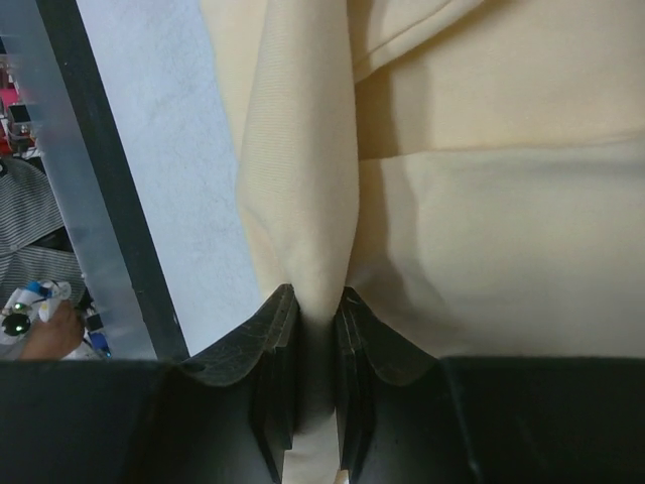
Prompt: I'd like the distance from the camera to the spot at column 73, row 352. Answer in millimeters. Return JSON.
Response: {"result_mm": 962}

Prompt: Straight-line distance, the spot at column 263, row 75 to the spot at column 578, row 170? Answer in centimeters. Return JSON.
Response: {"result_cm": 8.8}

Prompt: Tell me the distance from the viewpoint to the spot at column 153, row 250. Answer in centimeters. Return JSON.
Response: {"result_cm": 36.4}

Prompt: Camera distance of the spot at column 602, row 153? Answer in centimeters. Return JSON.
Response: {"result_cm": 8.3}

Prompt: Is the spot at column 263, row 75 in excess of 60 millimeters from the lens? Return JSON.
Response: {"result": true}

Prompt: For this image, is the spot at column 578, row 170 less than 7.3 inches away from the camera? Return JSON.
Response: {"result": true}

